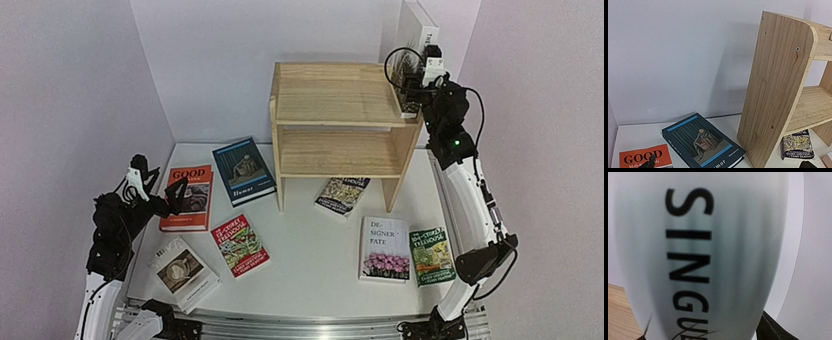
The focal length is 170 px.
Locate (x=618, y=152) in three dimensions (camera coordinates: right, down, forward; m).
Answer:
(-0.372, 0.247, 0.496)

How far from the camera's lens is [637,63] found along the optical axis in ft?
1.78

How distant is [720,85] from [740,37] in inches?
8.53

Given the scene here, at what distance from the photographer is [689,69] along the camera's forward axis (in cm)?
62.1

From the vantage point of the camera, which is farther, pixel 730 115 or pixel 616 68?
pixel 730 115

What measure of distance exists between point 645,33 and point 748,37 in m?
0.39

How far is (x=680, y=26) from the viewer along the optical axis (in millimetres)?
533

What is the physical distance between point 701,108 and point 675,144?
228 millimetres

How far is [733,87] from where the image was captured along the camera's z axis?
730mm

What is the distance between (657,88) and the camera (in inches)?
24.22

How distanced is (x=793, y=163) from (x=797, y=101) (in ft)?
1.15

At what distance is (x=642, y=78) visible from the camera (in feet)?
1.88

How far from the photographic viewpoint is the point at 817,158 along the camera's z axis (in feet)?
1.82

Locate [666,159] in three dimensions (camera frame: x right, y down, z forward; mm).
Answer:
(-172, 236, 472)

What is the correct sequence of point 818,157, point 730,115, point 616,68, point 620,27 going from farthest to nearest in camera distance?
1. point 730,115
2. point 818,157
3. point 616,68
4. point 620,27

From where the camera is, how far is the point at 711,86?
0.69 metres

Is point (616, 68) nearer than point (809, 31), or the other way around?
point (809, 31)

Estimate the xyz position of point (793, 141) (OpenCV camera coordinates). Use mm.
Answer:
(301, 238, 614)

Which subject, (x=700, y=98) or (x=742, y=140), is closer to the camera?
(x=742, y=140)

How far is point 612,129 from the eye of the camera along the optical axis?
551 millimetres

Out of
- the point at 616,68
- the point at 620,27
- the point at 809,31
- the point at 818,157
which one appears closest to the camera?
the point at 809,31

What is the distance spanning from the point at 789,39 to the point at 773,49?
0.197 feet

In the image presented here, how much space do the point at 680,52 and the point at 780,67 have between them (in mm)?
358
